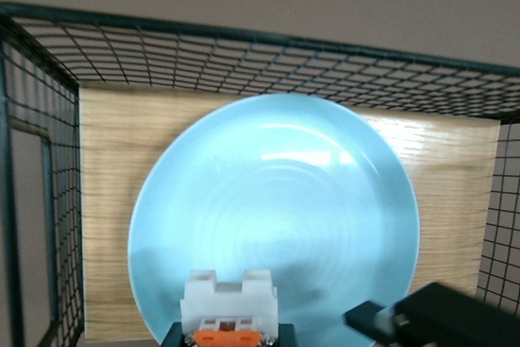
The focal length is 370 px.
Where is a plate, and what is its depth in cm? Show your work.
Location: (282, 183)
Edge pixels: (135, 202), (418, 247)
Apparent size = sqrt((418 - 135)^2 + (247 - 202)^2) = 287 px
Physical size ≈ 18.0 cm
Distance from the camera = focal length * physical size / apparent size = 370 * 18.0 / 287 = 23.2 cm
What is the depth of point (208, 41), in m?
0.14
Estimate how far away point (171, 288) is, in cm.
21.7
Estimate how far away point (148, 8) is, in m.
0.34
